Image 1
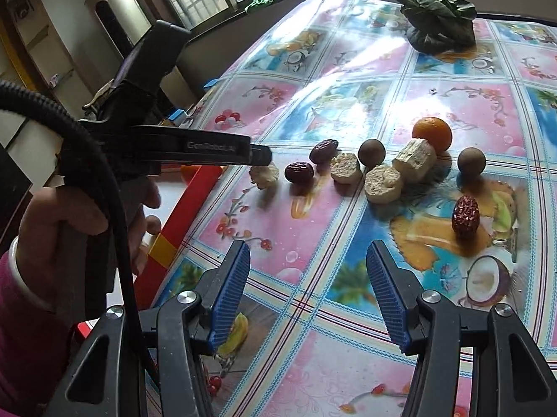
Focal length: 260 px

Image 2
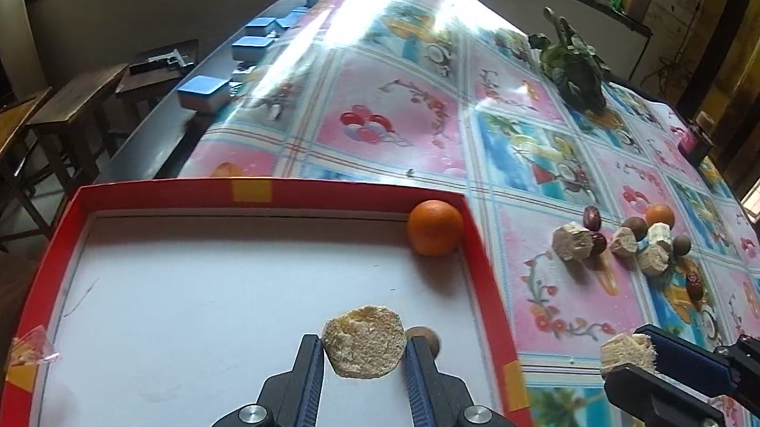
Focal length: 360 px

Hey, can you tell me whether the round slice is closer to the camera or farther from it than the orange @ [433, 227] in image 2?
Closer
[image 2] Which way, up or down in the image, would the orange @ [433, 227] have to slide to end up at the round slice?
Down
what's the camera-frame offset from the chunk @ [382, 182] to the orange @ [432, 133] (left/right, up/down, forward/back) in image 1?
4.2 centimeters to the right / 3.9 centimeters up / 0.1 centimeters back
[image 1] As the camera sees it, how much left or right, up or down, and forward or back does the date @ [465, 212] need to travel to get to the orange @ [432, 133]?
0.3 centimeters to the left / 5.7 centimeters up / 4.0 centimeters forward
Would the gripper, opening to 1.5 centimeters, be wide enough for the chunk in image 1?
No
